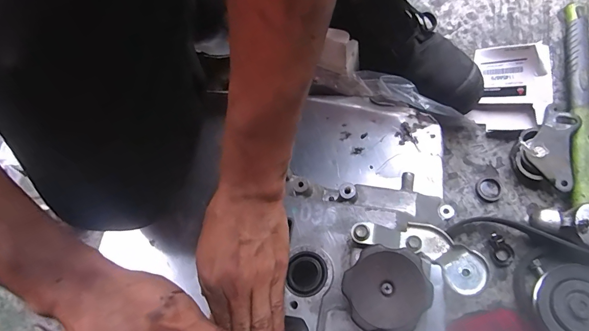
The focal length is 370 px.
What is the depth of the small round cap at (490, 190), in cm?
48.2
